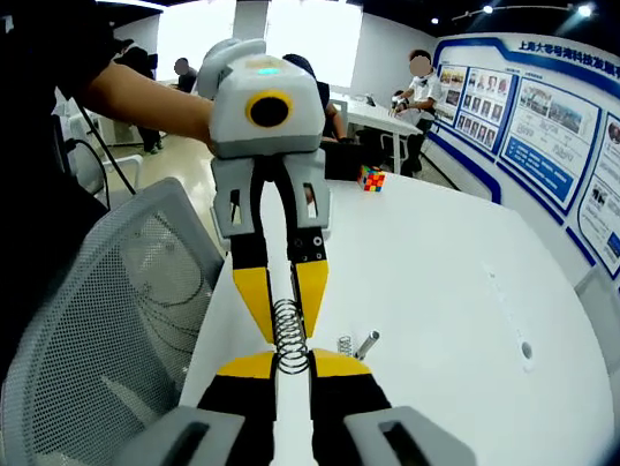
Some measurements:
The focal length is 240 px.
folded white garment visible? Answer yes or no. No.
Need to know the nearer one: the short metal pin or the spot at pixel column 292, row 115. Answer in a sentence. The spot at pixel column 292, row 115 is nearer the lens.
